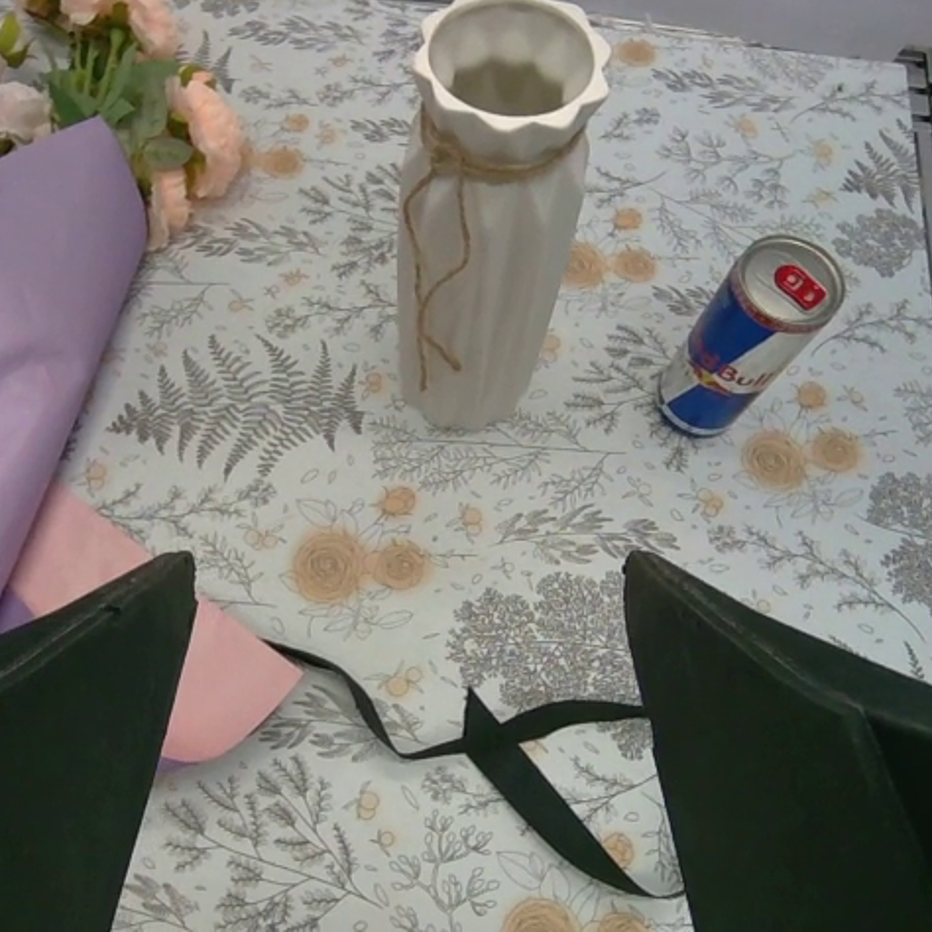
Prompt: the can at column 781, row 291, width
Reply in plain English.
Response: Something like 50 mm.

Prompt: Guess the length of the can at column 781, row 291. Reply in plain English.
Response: Estimated 130 mm.

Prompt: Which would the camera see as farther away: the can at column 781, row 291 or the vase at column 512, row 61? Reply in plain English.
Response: The can.

